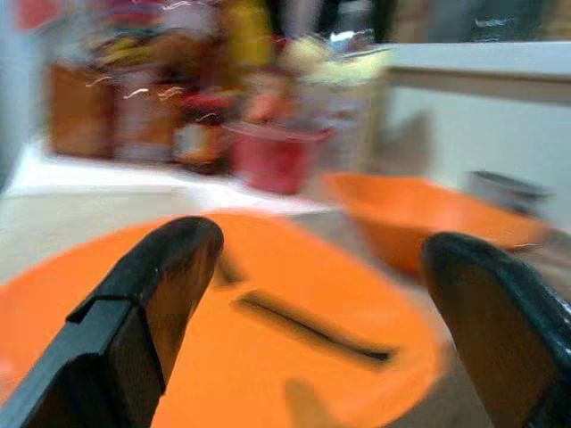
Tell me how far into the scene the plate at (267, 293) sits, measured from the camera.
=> 25.0 centimeters
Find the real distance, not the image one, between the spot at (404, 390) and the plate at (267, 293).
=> 11.0 centimeters
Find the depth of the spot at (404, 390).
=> 17.0 centimeters
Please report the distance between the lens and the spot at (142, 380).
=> 6.7 centimeters
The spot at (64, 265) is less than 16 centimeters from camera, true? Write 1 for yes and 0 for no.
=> 0
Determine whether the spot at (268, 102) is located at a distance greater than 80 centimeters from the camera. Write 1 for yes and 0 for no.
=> 0
